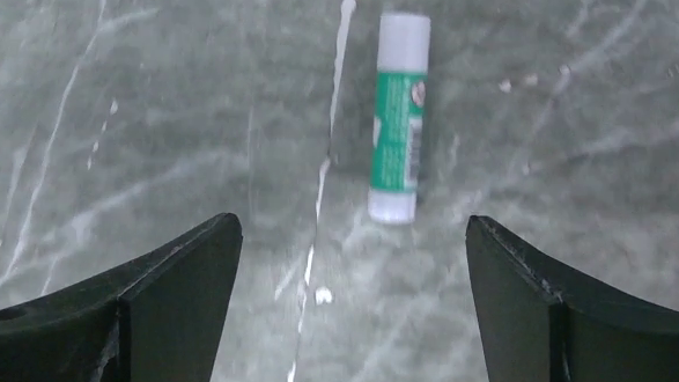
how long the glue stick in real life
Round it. 8 centimeters
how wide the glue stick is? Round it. 2 centimeters
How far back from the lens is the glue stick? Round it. 19 centimeters
